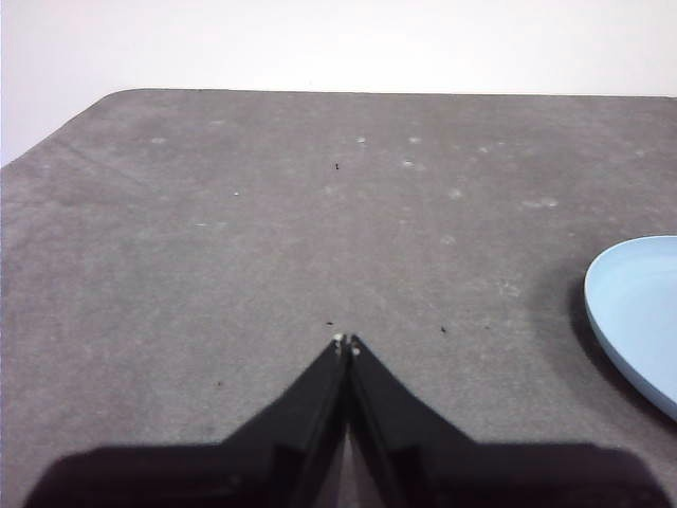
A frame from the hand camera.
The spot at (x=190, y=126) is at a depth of 606mm.
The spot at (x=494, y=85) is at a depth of 738mm.
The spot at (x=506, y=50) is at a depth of 710mm.
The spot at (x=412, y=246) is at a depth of 389mm.
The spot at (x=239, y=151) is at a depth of 540mm.
